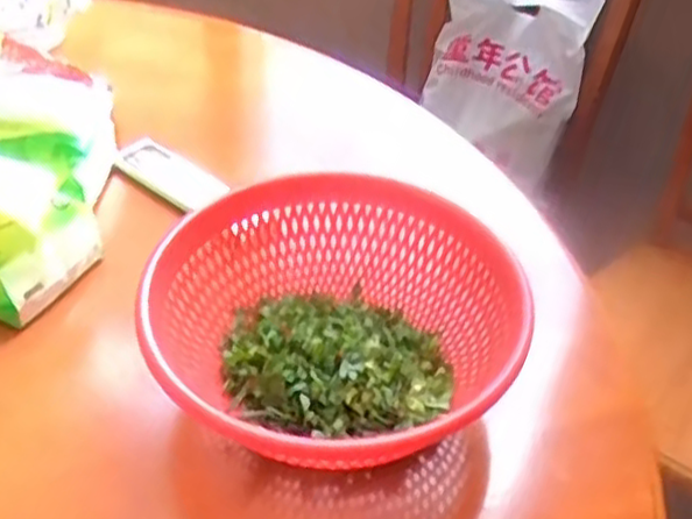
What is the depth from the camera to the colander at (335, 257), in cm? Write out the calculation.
Edges: (133, 316), (534, 316)
Physical span parallel to the image plane ≈ 28.4 cm
Span in pixels = 534 - 133 = 401 px
Focal length ≈ 800 px
Depth = focal length · physical span / span in pixels = 800 · 28.4 / 401 = 56.7 cm
